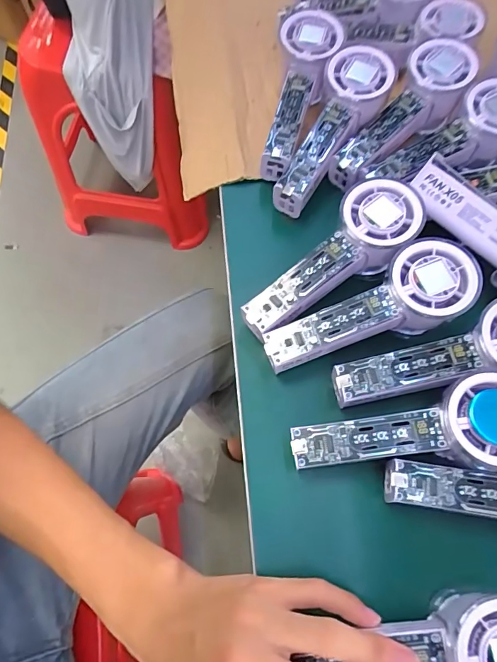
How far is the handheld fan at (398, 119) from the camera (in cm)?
37.1
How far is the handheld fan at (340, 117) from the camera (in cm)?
36.0
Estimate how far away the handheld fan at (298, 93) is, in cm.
37.6
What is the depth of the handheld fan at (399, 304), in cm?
30.4
